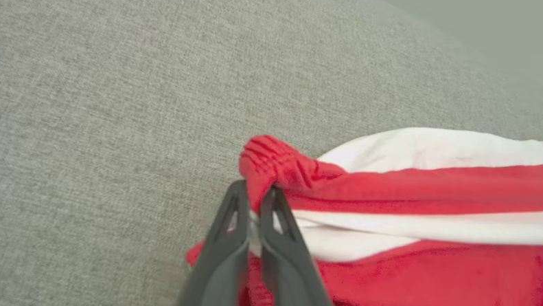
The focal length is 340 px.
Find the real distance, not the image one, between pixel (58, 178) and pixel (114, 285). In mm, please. 44 millimetres
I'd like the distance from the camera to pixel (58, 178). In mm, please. 117 millimetres
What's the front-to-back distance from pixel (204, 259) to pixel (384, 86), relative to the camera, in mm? 149 millimetres
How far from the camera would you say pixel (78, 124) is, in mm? 129 millimetres
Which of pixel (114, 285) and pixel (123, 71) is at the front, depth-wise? pixel (114, 285)
